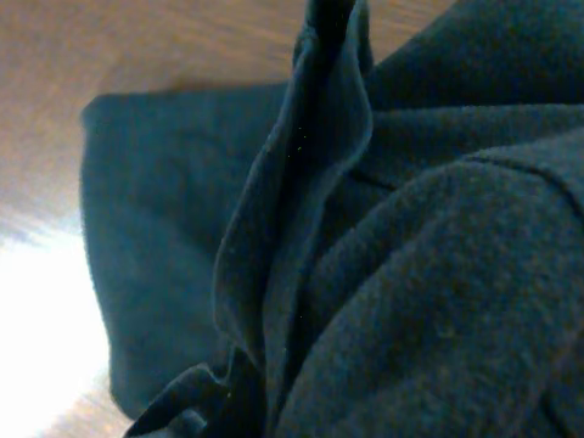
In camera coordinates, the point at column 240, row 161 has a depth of 22.3 cm.
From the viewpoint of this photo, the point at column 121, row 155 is 24.2 cm away.
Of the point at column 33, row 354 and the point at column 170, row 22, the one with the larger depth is the point at column 33, row 354.
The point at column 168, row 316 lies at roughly 24.0 cm from the camera.
